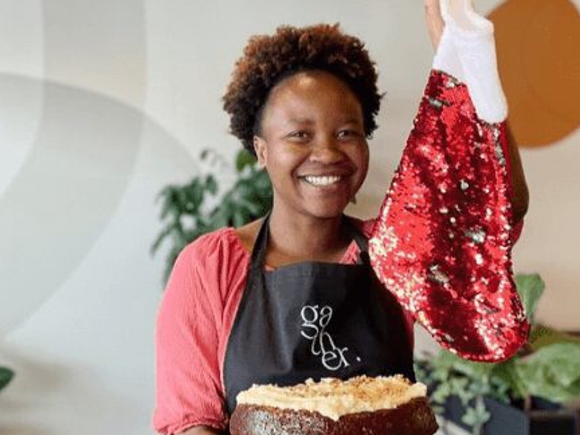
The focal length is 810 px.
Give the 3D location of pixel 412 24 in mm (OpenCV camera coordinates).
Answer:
(542, -848, 3594)

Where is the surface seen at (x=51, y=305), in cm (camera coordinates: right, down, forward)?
(-90, 33, 312)

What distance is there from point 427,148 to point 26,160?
83.1 inches

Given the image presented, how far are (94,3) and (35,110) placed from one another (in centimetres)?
46

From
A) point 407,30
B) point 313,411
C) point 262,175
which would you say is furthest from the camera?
point 407,30

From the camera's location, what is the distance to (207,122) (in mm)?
3296

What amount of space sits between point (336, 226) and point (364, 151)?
19 centimetres

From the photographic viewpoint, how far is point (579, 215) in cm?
396

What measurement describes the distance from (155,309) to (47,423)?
1.94ft

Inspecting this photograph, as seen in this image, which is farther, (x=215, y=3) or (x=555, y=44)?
(x=555, y=44)

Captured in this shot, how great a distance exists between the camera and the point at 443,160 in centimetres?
132

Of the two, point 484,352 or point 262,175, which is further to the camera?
point 262,175

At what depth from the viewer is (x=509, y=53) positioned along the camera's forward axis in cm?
380

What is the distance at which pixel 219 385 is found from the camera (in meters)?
1.37

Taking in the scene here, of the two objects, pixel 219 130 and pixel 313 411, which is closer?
pixel 313 411

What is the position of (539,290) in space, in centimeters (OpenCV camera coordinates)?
(82, 24, 263)

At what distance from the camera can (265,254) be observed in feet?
4.82

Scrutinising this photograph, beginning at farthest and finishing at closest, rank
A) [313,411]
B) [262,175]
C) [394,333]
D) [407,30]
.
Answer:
[407,30], [262,175], [394,333], [313,411]

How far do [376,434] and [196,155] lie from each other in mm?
2243

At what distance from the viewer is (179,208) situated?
9.78 ft

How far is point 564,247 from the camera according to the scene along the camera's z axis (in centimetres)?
394

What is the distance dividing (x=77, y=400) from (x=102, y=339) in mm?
258

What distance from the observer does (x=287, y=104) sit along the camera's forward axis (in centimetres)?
139
